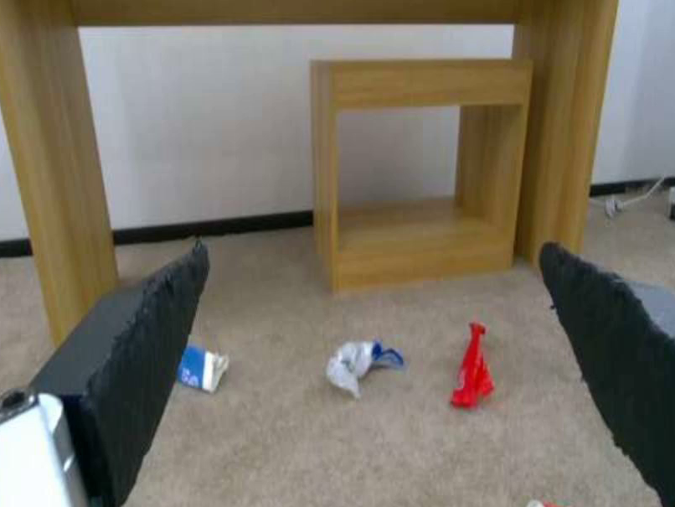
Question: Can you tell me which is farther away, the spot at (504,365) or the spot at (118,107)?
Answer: The spot at (118,107)

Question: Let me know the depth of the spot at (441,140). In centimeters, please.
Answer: 161.5 centimeters

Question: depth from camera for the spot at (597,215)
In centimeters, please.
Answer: 164.6 centimeters

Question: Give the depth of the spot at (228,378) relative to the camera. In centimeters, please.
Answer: 86.6 centimeters

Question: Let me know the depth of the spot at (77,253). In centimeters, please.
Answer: 98.7 centimeters

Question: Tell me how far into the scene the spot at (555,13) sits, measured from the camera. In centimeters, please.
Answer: 110.3 centimeters

